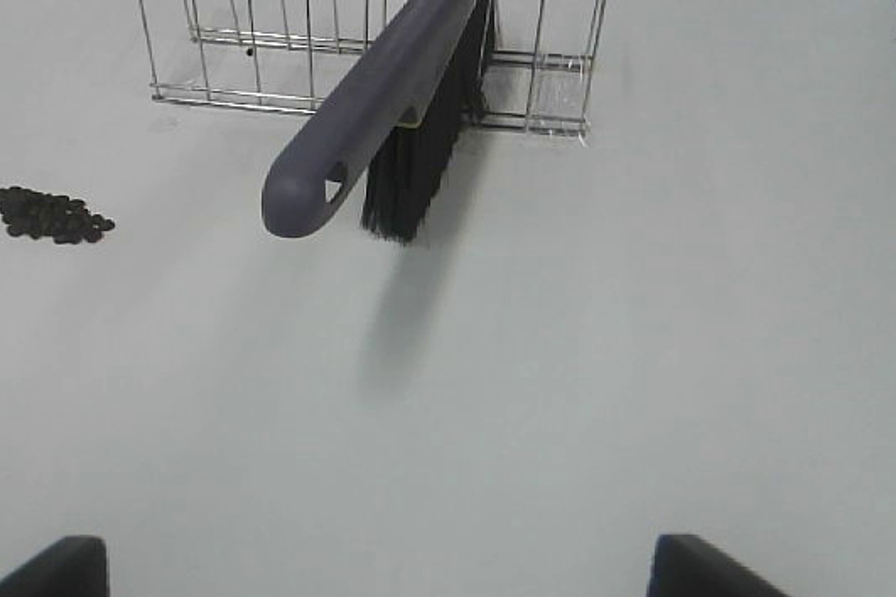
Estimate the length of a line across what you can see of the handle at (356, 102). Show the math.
Real size: about 3.1 cm
Opposite edges: (336, 86), (389, 130)
Size in pixels = sqrt((389 - 336)^2 + (130 - 86)^2) = 69 px
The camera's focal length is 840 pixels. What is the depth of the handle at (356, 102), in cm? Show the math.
Distance from the camera = focal length * real size / size in pixels = 840 * 3.1 / 69 = 37.7 cm
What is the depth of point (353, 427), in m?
0.427
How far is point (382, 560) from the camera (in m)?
0.382
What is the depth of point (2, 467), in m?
0.410
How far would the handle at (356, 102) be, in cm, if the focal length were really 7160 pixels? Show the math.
Distance from the camera = focal length * real size / size in pixels = 7160 * 3.1 / 69 = 321.7 cm
